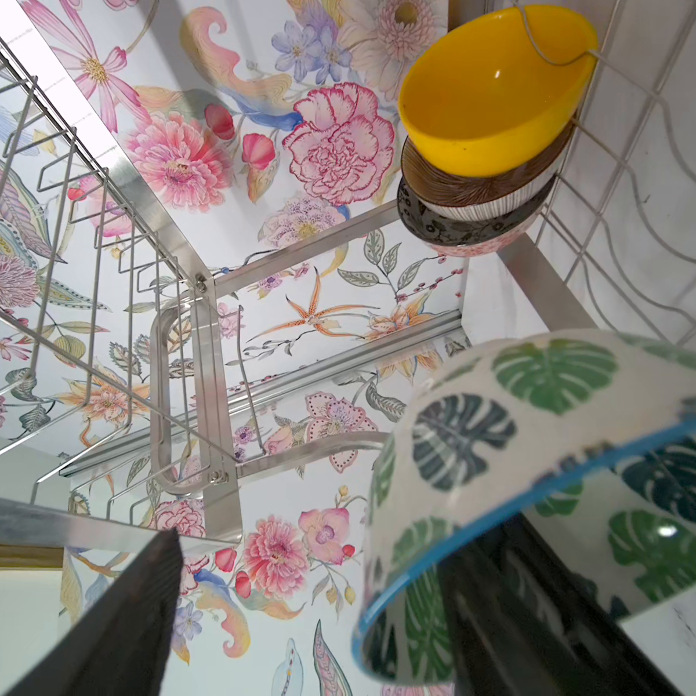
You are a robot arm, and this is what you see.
(1) Is the yellow bowl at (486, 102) found on the right side of the jaws from the camera's view?
Solution: Yes.
(2) End effector frame, image vertical: up or down toward the yellow bowl?
Solution: up
(3) Along the direction of approach, how far does the yellow bowl lie ahead of the tips in inches? No need to be exact. Number only.
Solution: 10
